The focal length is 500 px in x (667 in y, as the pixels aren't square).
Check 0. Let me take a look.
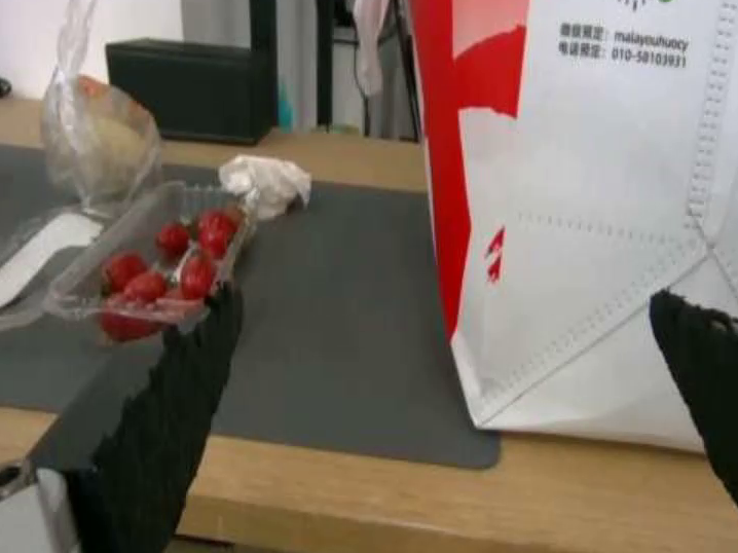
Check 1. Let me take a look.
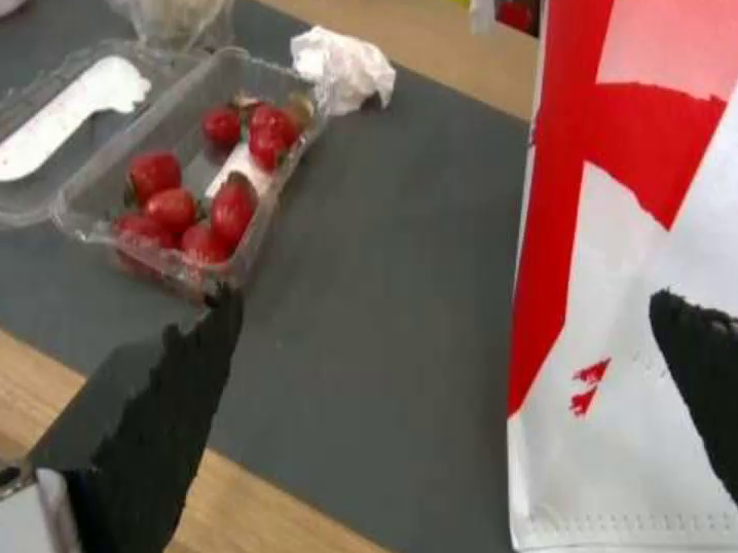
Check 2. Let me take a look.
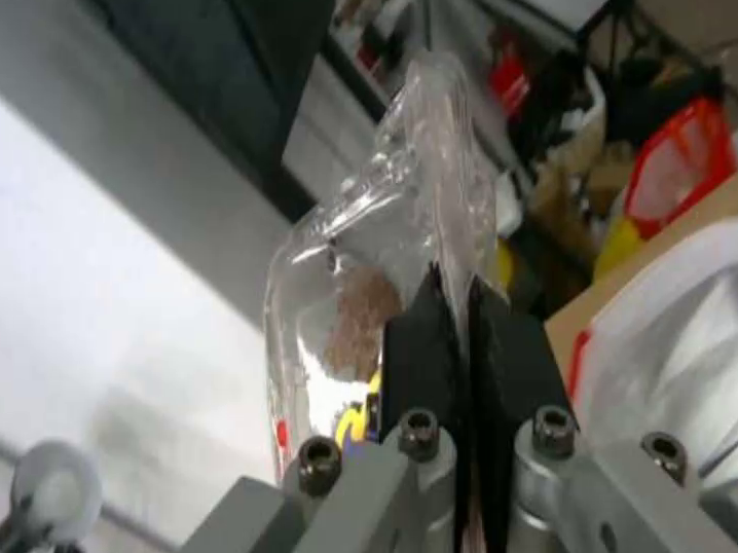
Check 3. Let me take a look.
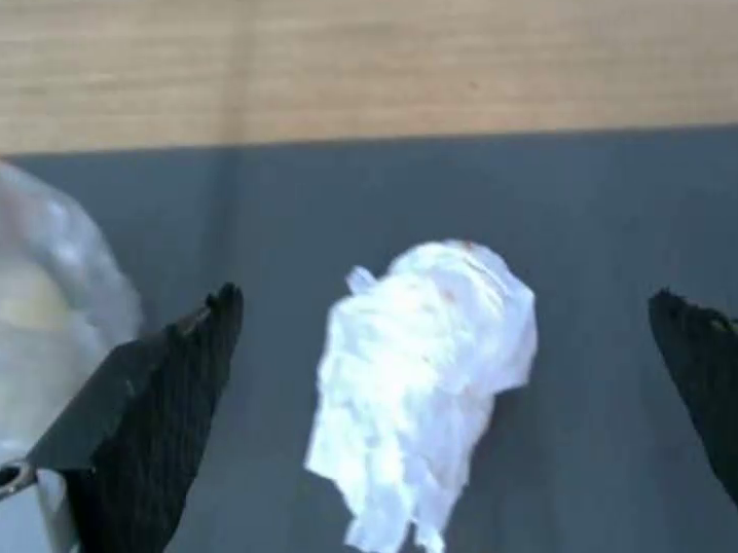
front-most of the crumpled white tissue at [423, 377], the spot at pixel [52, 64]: The crumpled white tissue at [423, 377].
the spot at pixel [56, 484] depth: 7.1 centimetres.
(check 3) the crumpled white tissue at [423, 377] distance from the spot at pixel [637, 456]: 9.4 centimetres.
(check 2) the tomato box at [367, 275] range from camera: 16.5 centimetres.
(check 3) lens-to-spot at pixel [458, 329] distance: 16.4 centimetres.
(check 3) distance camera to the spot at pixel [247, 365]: 19.9 centimetres.
